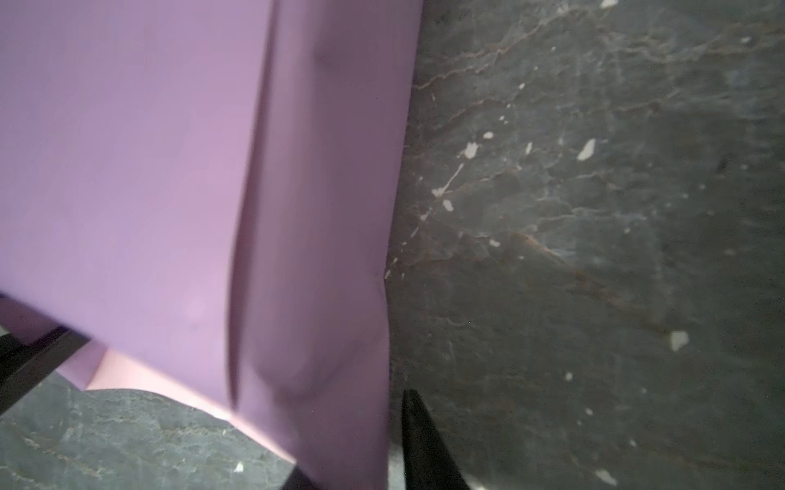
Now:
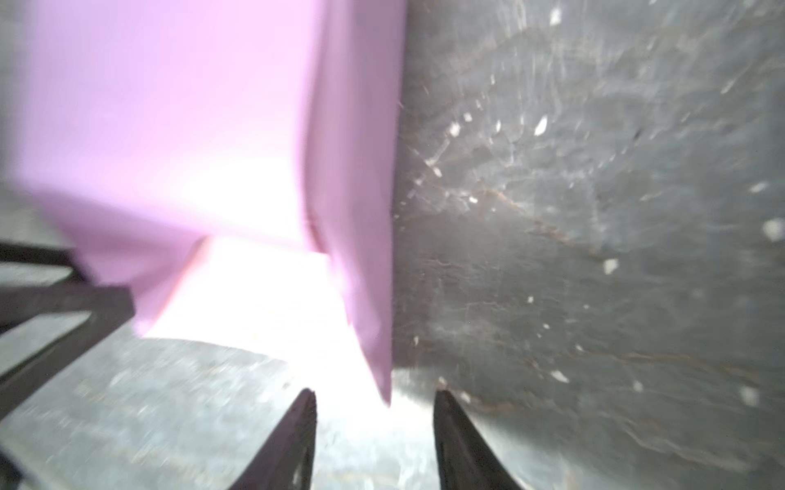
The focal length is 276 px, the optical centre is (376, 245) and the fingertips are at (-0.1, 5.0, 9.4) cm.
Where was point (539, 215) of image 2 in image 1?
[582, 268]
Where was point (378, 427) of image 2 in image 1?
out of view
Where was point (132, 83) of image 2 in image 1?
out of view
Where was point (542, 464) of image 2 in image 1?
out of view
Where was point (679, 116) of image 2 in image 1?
[783, 141]
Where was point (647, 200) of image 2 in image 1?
[734, 255]
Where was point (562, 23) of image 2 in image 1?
[619, 5]
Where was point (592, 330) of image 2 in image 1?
[652, 423]
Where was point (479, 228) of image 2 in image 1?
[502, 280]
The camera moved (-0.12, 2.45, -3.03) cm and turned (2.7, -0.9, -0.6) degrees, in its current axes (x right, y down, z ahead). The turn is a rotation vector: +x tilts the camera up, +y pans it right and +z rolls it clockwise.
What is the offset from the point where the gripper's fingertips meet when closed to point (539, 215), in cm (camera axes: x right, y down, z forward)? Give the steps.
In image 1: (582, 268)
Lens distortion: small
With the camera's turn undone = (582, 268) rotated by (-2.7, 0.9, 0.6) degrees = (590, 284)
Parallax in y = 284 - 215 = 69 px
Pixels from centre = 284 - 245 = 39 px
Depth = (focal length * move down - pixels from centre * move ahead) / parallax = (276 * 2.45 - 39 * (-3.03)) / 69 = (676.2 - (-118.17)) / 69 = 794.37 / 69 = 11.5 cm
Right of the camera = (x - centre x) * depth / focal length = (539 - 376) * 11.5 / 276 = 6.8 cm
Down from the camera = (y - centre y) * depth / focal length = (215 - 245) * 11.5 / 276 = -1.2 cm
From the fingertips = (right, down, depth) - fingertips = (6.8, -1.2, 11.5) - (-0.1, 5.0, 9.4) = (6.9, -6.2, 2.1) cm
Would closing now pinch that exact spot? no
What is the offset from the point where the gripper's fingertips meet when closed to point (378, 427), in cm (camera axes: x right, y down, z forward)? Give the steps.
In image 1: out of view, so can't triangulate
Estimated depth ≈ 13.8 cm
Right of the camera ≈ 0.1 cm
Down from the camera ≈ 8.6 cm
From the fingertips = (right, down, depth) - fingertips = (0.1, 8.6, 13.8) - (-0.1, 5.0, 9.4) = (0.2, 3.6, 4.4) cm
Would closing now pinch that exact spot? no
